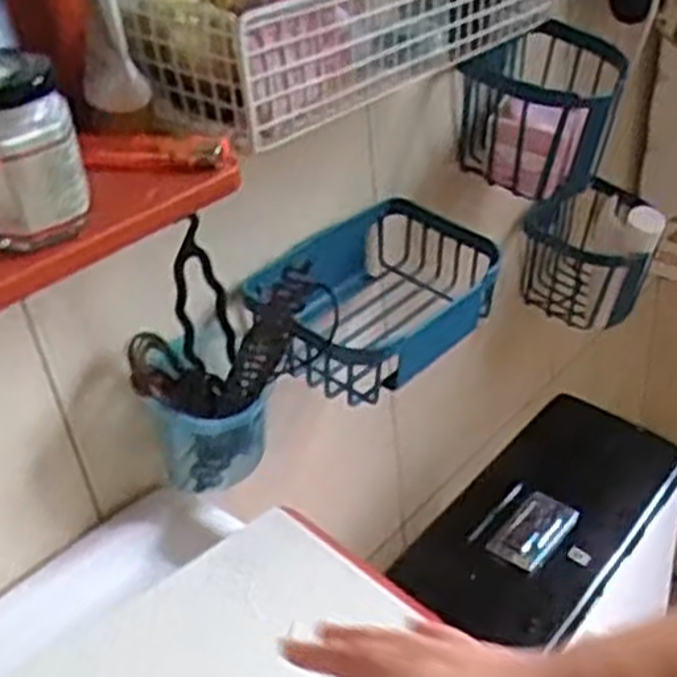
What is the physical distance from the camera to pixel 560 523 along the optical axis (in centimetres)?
78.1

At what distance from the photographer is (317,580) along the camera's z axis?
0.584 meters

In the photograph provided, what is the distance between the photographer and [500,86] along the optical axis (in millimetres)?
745

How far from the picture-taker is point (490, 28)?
2.072ft

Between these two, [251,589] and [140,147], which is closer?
[140,147]

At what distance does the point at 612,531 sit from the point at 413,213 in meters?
0.320

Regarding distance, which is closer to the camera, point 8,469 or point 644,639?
point 644,639

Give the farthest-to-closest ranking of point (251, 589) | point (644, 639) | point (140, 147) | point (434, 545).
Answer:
1. point (434, 545)
2. point (251, 589)
3. point (140, 147)
4. point (644, 639)

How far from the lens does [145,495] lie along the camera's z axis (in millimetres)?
679

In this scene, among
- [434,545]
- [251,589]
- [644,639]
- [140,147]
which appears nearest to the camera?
[644,639]

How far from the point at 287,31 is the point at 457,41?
153 mm

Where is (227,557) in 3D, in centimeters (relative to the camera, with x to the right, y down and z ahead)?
(-6.8, 13.8, 60.6)

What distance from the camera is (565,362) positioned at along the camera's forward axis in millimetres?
1328

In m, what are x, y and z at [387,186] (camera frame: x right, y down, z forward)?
(0.044, -0.131, 0.828)

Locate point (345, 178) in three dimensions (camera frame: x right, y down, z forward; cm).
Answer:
(0.8, -12.9, 78.1)

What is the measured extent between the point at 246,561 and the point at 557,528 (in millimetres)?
300

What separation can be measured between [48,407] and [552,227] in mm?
533

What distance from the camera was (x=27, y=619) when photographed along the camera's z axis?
0.585m

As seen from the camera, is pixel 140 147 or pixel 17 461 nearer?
pixel 140 147

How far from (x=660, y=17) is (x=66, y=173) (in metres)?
0.727

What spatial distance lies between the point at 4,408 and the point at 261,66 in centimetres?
24.9

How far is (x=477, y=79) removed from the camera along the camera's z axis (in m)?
0.748

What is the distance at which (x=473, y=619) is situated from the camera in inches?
28.89
